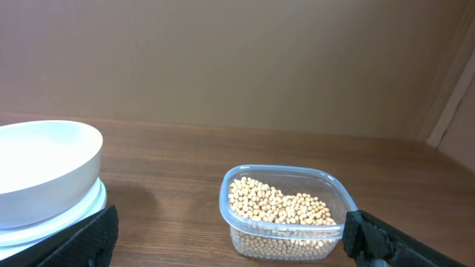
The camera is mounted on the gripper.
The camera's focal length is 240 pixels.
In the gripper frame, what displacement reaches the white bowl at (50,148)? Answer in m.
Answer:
0.273 metres to the left / 0.095 metres down / 0.234 metres forward
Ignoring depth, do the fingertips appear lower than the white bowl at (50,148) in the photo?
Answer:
yes
